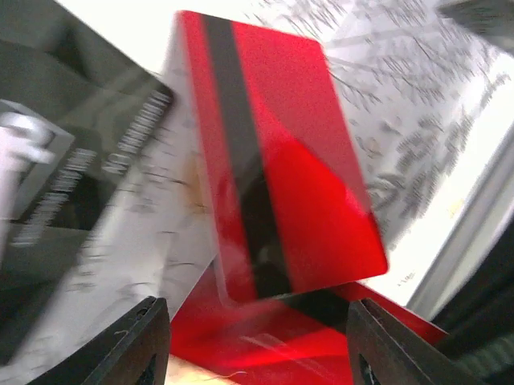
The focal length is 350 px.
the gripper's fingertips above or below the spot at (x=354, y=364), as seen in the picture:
above
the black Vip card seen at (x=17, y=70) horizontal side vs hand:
left
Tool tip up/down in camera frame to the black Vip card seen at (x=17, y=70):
up
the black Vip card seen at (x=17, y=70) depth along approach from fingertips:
15 mm
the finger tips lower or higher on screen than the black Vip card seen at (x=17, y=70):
lower
